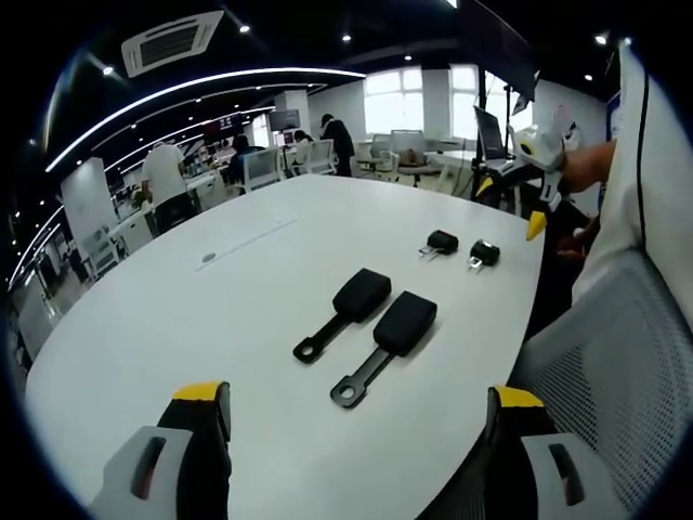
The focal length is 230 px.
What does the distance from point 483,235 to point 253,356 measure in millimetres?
501

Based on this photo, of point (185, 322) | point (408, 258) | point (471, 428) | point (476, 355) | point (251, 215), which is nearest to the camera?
point (471, 428)

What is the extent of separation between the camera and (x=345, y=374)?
229 millimetres

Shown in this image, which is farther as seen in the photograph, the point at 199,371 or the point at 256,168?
the point at 256,168

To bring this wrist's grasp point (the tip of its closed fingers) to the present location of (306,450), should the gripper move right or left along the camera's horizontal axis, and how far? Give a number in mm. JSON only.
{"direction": "left", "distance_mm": 48}

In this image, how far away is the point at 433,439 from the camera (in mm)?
163

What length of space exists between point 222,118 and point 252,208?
6.087 metres

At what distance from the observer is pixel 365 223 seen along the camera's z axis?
518 millimetres

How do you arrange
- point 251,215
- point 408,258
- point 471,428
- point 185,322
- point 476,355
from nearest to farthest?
point 471,428 → point 476,355 → point 185,322 → point 408,258 → point 251,215

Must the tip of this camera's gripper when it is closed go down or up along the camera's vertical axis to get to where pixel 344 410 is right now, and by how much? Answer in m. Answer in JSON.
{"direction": "down", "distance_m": 0.073}

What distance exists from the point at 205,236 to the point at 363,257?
47.5 centimetres

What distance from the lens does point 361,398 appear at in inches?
8.11

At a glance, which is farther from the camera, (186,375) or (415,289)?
(415,289)

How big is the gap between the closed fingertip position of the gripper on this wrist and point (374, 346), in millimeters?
145

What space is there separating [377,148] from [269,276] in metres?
3.434

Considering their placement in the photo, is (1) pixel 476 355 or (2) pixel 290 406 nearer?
(2) pixel 290 406

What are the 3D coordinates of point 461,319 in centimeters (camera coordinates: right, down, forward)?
(14.1, 5.8, 27.7)

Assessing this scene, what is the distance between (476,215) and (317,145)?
222.2 centimetres

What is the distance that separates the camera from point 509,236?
1.479 ft

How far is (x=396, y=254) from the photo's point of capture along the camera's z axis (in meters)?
0.408

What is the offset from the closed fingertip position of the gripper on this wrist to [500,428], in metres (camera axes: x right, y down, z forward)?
(0.051, -0.001, -0.057)

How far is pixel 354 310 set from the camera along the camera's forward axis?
10.96 inches

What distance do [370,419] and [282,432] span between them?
87 mm

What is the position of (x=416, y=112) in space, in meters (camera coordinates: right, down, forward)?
(1.184, -3.181, 3.530)

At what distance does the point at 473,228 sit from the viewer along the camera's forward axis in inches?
19.19

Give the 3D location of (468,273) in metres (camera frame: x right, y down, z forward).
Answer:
(0.189, -0.003, 0.351)

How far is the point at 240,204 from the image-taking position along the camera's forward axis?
0.756m
